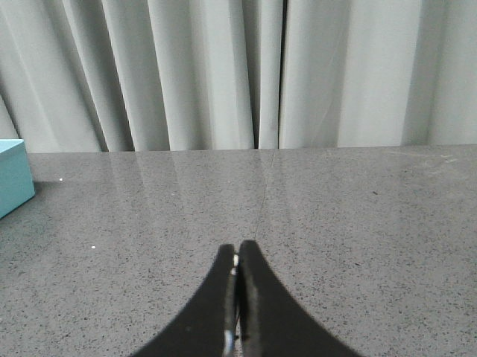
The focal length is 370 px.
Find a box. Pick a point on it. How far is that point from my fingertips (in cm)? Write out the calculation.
Where the fingertips would meet: at (245, 270), depth ≈ 11.7 cm
Box: at (13, 178), depth ≈ 60.3 cm
Forward = object depth - fingertip depth = 60.3 - 11.7 = 48.6 cm
Right of the fingertips ≈ -36.5 cm
Down from the fingertips ≈ -1.7 cm
Distance = √(forward² + right² + down²) = √(48.6² + (-36.5)² + (-1.7)²) = 60.8 cm
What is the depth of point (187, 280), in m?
0.418
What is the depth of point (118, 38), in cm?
72.5
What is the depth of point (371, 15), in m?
0.640
